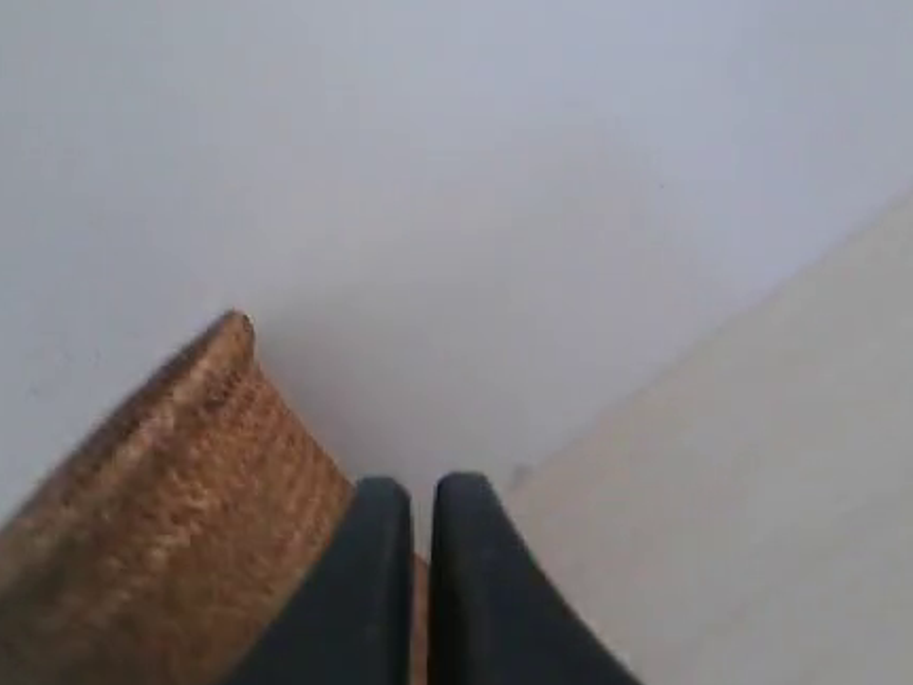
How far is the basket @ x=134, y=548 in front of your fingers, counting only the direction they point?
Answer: 32 cm
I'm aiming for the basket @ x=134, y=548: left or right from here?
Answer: Left
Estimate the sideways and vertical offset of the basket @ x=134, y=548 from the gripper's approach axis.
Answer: 13 cm left, 23 cm down
